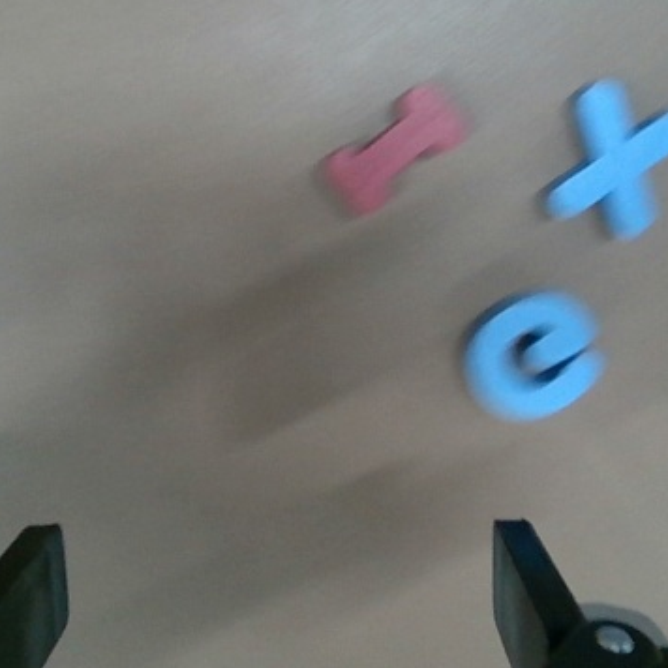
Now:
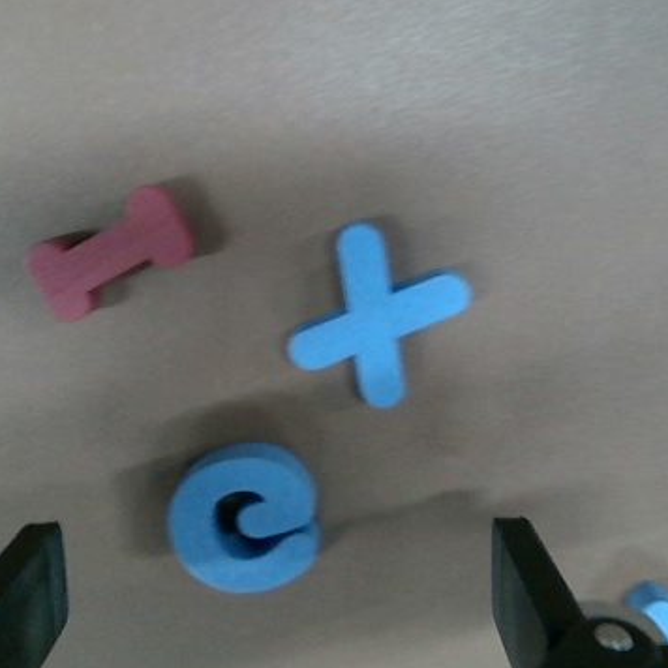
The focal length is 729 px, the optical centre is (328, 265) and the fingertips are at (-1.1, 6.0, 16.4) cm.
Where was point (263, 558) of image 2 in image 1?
[555, 381]
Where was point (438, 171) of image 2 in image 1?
[652, 26]
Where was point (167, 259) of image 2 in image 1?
[445, 143]
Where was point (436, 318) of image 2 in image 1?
out of view
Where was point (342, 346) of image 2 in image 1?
[595, 189]
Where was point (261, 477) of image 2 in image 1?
[545, 314]
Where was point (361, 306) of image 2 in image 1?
[606, 152]
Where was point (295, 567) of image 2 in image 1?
[583, 383]
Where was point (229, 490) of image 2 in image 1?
[521, 329]
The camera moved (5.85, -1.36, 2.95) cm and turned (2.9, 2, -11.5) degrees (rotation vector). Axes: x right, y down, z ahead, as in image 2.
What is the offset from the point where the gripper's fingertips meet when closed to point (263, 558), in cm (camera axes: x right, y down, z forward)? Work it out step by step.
Same point in image 1: (555, 381)
Lens distortion: small
Without the rotation = (555, 381) rotated by (-2.9, -2, 11.5) degrees = (499, 458)
Shift in x = 499 − 263 = 236 px
Pixels from centre = 499 − 328 = 171 px
Depth = (focal length × move right − pixels from centre × move ahead) / shift = (729 × 5.85 − 171 × 2.95) / 236 = (4264.65 − 504.45) / 236 = 3760.2 / 236 = 15.9 cm
Right of the camera = (x − centre x) × depth / focal length = (263 − 328) × 15.9 / 729 = -1.4 cm
Down from the camera = (y − centre y) × depth / focal length = (558 − 265) × 15.9 / 729 = 6.4 cm
From the fingertips = (right, down, depth) − fingertips = (-1.4, 6.4, 15.9) − (-1.1, 6.0, 16.4) = (-0.3, 0.4, -0.5) cm
Would the fingertips close on that exact spot? yes
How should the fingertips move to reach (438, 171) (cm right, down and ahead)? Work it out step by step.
Same point in image 1: (652, 26)
Lens distortion: small
Without the rotation = (652, 26) rotated by (-2.9, -2, 11.5) degrees = (654, 134)
Shift in x = 654 − 438 = 216 px
Pixels from centre = 654 − 328 = 326 px
Depth = (focal length × move right − pixels from centre × move ahead) / shift = (729 × 5.85 − 326 × 2.95) / 216 = (4264.65 − 961.7) / 216 = 3302.95 / 216 = 15.3 cm
Right of the camera = (x − centre x) × depth / focal length = (438 − 328) × 15.3 / 729 = 2.3 cm
Down from the camera = (y − centre y) × depth / focal length = (171 − 265) × 15.3 / 729 = -2.0 cm
From the fingertips = (right, down, depth) − fingertips = (2.3, -2.0, 15.3) − (-1.1, 6.0, 16.4) = (3.4, -8.0, -1.1) cm
Would the fingertips close on that exact spot? no
